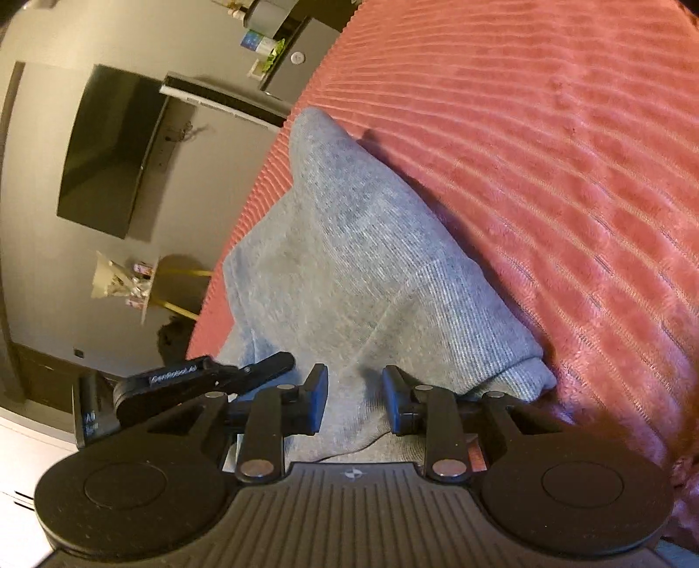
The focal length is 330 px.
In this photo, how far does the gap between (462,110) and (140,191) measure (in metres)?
2.188

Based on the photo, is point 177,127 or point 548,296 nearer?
point 548,296

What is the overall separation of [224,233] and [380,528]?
7.423ft

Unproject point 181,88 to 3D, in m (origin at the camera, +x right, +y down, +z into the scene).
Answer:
(-0.885, -1.056, 1.210)

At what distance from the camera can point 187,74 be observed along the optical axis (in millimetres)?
1300

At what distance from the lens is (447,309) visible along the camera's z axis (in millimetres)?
114

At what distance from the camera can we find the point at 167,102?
1.373 metres

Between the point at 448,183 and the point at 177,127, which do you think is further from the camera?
the point at 177,127

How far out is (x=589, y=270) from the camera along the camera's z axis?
0.316 ft

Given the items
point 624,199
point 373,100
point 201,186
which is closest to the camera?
point 624,199

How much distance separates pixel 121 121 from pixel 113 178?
36.0 cm

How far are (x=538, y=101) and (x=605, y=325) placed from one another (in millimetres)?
112

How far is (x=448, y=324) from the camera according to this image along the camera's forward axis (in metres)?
0.113

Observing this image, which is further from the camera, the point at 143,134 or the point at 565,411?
the point at 143,134

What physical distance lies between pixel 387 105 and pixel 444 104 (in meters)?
0.073

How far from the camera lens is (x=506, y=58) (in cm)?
14.0

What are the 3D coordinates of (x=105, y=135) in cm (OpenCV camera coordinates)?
(-149.1, -96.3, 130.9)

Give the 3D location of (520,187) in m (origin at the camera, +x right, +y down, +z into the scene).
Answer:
(0.073, -0.050, 0.128)

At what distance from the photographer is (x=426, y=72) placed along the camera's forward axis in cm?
20.2

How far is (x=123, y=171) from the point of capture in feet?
4.875

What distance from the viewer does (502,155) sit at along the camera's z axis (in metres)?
0.138

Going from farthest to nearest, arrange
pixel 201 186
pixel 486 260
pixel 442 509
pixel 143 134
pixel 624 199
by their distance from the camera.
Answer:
pixel 201 186 > pixel 143 134 > pixel 486 260 > pixel 624 199 > pixel 442 509

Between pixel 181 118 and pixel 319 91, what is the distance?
5.452 ft
